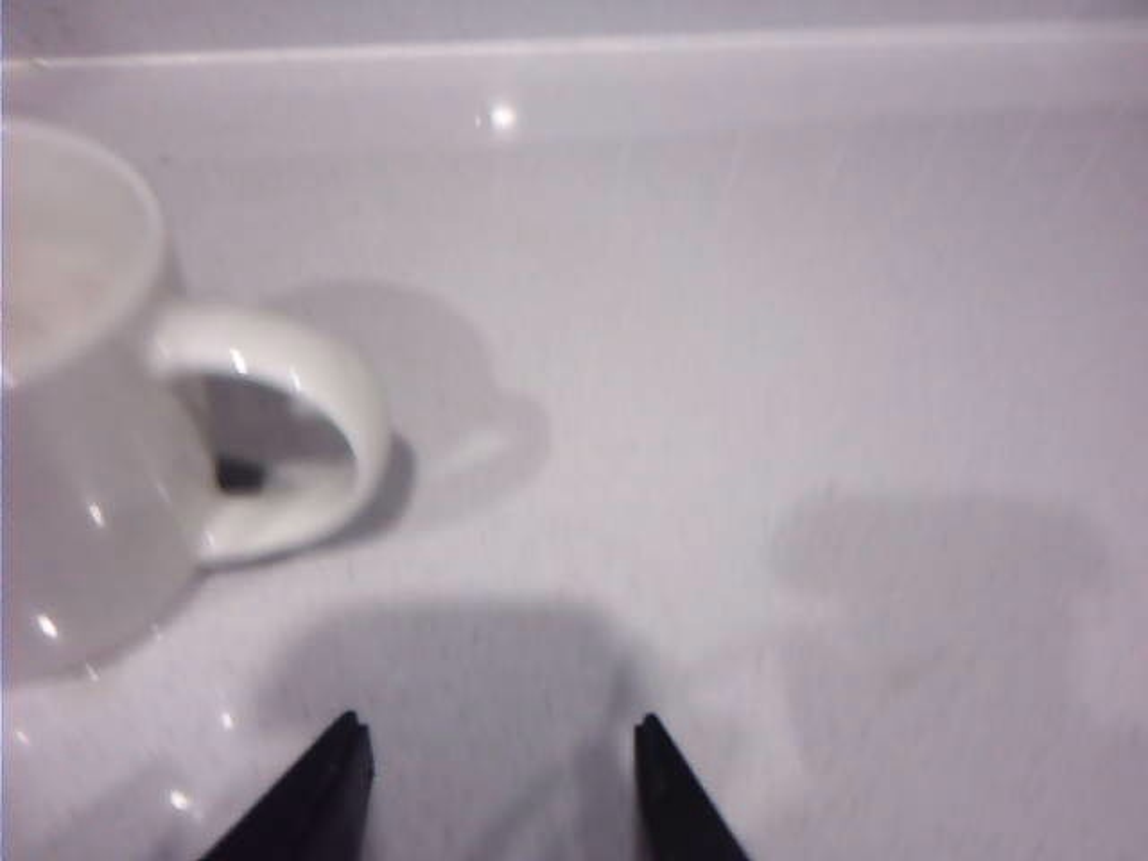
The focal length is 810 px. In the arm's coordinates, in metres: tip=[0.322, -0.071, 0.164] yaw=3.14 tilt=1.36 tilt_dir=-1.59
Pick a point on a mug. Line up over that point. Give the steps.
Mug: pixel (117, 510)
Spot straight below the gripper: below the picture
Error right in the picture ~ -0.086 m
Error up in the picture ~ 0.065 m
Picture right, in the arm's axes = (cos(yaw), sin(yaw)) = (cos(3.14), sin(3.14)) = (-1.000, 0.002)
Picture up, in the arm's axes = (-sin(yaw), cos(yaw)) = (-0.002, -1.000)
Move = error right * picture right + error up * picture up = -0.086 * (-1.000, 0.002) + 0.065 * (-0.002, -1.000) = (0.086, -0.065) m
Target = tip + move = (0.322, -0.071) + (0.086, -0.065) = (0.408, -0.136) m
Length of the move = sqrt(0.086**2 + (-0.065)**2) = 0.108 m
Already lined up (within 0.02 m)? 0.108 >= 0.02, so no
